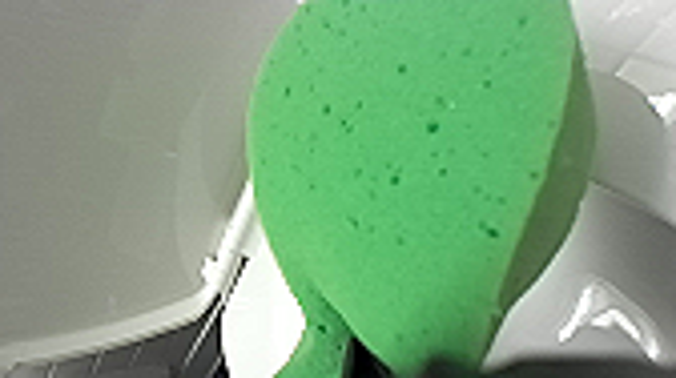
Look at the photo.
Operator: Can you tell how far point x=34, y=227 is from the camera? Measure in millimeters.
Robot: 233
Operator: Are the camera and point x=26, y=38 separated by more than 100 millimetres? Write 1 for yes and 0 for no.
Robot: 1
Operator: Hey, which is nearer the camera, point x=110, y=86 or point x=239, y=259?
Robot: point x=110, y=86
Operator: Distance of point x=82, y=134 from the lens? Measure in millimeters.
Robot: 224
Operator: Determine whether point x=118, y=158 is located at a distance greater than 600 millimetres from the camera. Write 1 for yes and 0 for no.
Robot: 0
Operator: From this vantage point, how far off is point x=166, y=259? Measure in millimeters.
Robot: 294
